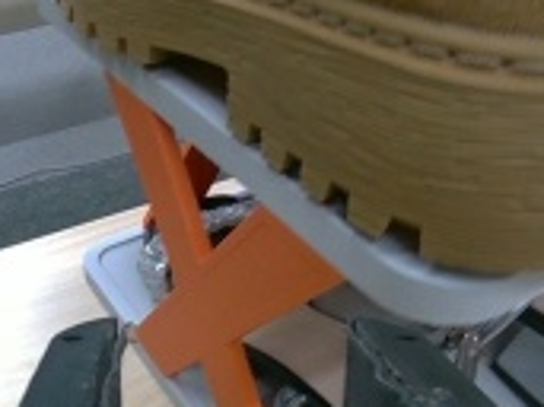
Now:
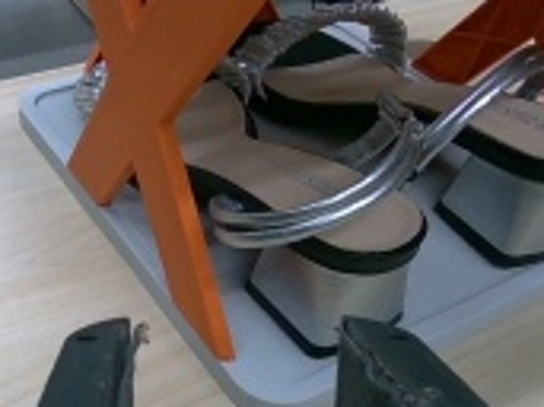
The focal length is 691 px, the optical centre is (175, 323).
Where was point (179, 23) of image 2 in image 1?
[245, 272]
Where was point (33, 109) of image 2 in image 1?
[97, 267]
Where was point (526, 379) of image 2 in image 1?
out of view
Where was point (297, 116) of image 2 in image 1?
hidden
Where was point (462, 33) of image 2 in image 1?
hidden
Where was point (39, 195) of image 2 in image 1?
hidden
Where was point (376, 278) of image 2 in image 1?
out of view
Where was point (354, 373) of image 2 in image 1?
on the gripper
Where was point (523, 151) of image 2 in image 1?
out of view
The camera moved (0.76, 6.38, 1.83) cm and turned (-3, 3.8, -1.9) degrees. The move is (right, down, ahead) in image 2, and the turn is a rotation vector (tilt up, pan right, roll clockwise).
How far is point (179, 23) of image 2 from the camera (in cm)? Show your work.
In image 1: (245, 272)
Lens distortion: small
Without the rotation = (245, 272) rotated by (3, -3.8, 1.9) degrees = (201, 237)
Disparity in y = 237 − 23 = 214 px
Pixels from centre = 237 − 323 = -86 px
Depth = (focal length × move down − pixels from centre × move ahead) / disparity = (691 × 6.38 − (-86) × 1.83) / 214 = (4408.58 − (-157.38)) / 214 = 4565.96 / 214 = 21.3 cm
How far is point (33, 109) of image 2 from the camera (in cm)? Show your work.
In image 1: (97, 267)
Lens distortion: small
Without the rotation = (97, 267) rotated by (3, -3.8, 1.9) degrees = (52, 226)
Disparity in y = 226 − 109 = 117 px
Pixels from centre = 226 − 323 = -97 px
Depth = (focal length × move down − pixels from centre × move ahead) / disparity = (691 × 6.38 − (-97) × 1.83) / 117 = (4408.58 − (-177.51)) / 117 = 4586.09 / 117 = 39.2 cm
